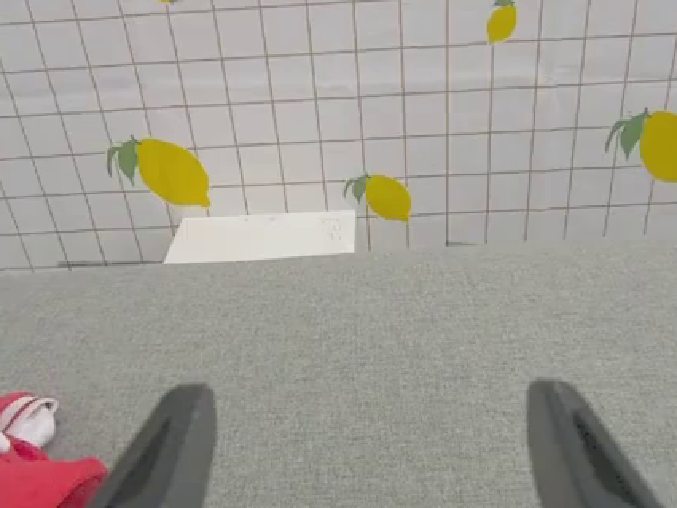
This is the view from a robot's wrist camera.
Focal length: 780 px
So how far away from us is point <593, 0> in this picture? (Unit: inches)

It's 33.3 in away.

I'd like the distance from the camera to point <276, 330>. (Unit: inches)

I'd say 14.7 in.

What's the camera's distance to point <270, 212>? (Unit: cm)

Point <270, 212> sits about 97.9 cm away.

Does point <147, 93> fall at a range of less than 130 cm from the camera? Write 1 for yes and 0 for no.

1

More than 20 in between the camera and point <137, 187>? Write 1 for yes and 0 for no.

1

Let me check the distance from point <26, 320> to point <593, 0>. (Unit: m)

Around 0.683 m.

